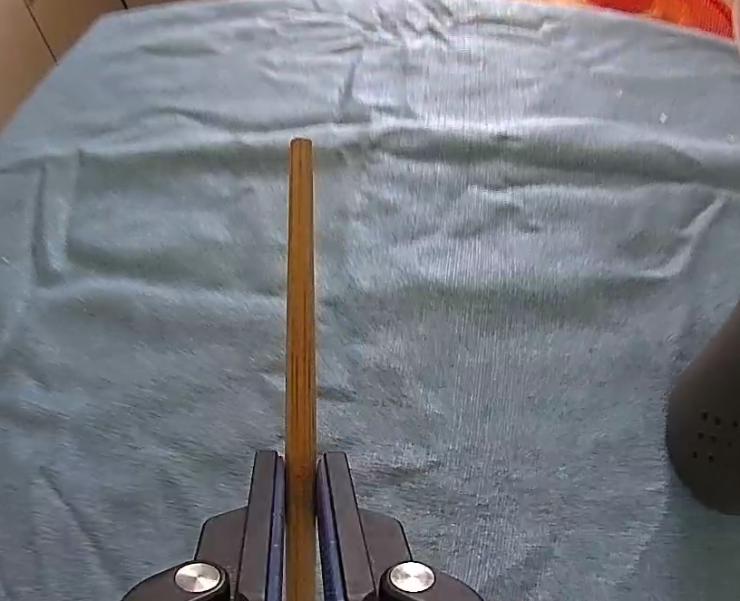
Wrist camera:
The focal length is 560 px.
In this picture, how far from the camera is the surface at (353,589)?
3.0 in
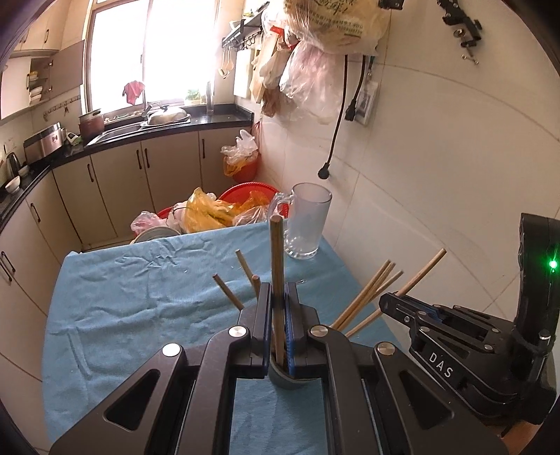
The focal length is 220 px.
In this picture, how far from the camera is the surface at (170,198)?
52.2 in
